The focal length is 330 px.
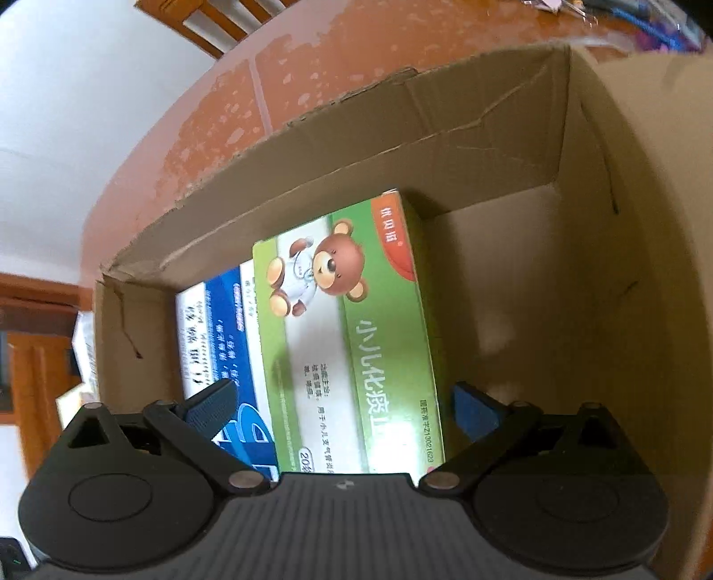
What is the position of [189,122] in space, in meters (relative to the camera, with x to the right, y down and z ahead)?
(-0.202, -0.237, 0.347)

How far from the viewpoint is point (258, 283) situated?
18.3cm

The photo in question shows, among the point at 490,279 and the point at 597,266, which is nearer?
the point at 597,266

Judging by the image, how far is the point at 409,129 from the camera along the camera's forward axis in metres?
0.117

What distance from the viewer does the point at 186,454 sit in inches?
2.44

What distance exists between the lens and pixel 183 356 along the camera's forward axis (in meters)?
0.229

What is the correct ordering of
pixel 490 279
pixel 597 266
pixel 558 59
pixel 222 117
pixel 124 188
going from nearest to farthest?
pixel 558 59 < pixel 597 266 < pixel 490 279 < pixel 222 117 < pixel 124 188

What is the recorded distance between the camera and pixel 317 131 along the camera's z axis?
0.377ft

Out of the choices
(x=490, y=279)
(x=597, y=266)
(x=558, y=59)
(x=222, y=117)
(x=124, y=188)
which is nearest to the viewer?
(x=558, y=59)

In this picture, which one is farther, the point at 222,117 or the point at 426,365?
the point at 222,117

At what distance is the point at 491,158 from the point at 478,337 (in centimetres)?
9.4

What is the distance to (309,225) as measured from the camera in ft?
0.553

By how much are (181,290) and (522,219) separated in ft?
0.803

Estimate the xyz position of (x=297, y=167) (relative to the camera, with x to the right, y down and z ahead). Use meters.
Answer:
(-0.021, -0.062, 0.137)

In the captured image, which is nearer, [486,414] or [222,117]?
[486,414]

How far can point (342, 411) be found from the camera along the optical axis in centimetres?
15.0

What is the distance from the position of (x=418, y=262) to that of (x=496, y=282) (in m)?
0.055

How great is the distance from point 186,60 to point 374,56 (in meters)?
0.894

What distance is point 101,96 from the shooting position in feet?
2.286

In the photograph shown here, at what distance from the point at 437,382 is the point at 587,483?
0.091m

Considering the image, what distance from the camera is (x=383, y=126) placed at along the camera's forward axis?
0.114 m

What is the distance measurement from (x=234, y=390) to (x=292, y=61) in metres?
0.324

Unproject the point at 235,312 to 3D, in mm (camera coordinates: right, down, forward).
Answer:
(-71, 4, 207)
